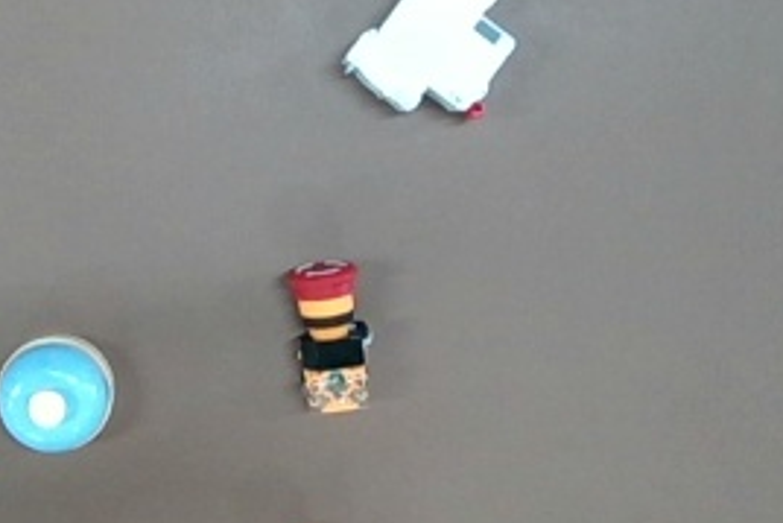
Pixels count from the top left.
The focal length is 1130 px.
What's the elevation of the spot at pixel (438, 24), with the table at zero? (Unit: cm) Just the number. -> 3.3
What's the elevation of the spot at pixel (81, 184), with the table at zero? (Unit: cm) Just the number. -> 0.0
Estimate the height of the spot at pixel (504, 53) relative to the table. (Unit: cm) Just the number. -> 3.3
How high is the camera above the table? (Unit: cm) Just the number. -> 61.5
